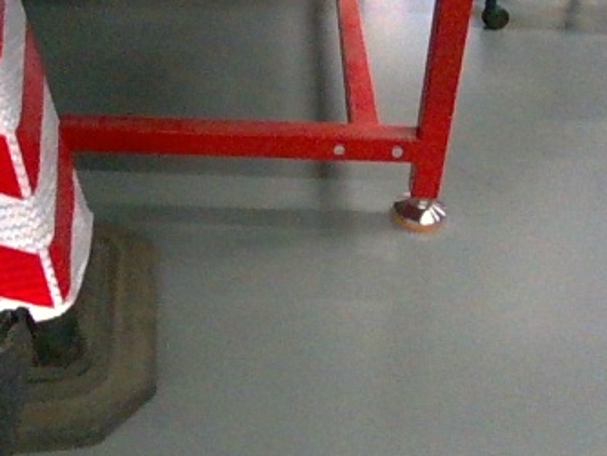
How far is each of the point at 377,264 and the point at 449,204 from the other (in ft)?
0.650

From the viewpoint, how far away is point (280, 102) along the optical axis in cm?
142.3

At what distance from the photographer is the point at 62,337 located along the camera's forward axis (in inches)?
30.73

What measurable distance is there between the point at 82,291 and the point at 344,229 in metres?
0.414

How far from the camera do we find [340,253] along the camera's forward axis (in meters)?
1.045

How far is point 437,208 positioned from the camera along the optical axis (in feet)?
3.622

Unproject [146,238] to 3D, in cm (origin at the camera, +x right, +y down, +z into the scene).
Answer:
(-22.8, 1.5, 104.4)

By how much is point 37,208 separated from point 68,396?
21.2 cm

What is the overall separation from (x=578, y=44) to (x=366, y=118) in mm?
886

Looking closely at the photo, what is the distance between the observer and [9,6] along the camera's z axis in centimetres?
68.0

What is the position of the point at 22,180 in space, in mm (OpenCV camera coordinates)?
(-271, -45, 684)

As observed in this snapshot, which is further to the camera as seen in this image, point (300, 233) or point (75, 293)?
point (300, 233)

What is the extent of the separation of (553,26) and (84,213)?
54.66 inches

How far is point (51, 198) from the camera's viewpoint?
756mm

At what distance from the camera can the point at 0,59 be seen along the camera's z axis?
0.644 metres

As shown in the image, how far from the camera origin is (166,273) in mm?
993

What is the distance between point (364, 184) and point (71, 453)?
2.053 ft

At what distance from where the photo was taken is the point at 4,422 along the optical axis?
0.094m

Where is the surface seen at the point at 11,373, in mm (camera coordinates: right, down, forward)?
(-39, 20, 97)
